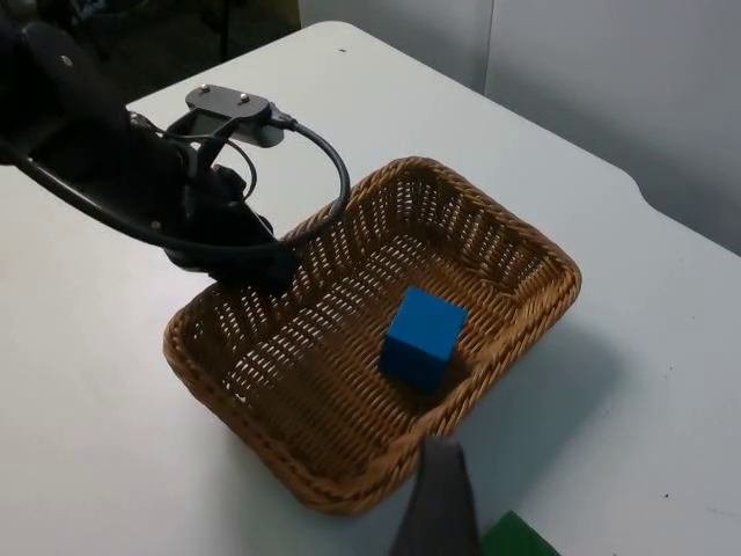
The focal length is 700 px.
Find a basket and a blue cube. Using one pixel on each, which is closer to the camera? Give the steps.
Basket: at (508, 243), depth ~ 61.3 cm
Blue cube: at (424, 335), depth ~ 52.8 cm
Comparison: 52.8 < 61.3
Closer: blue cube
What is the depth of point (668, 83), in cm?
72.1
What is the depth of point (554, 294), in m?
0.553
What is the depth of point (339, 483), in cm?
44.6
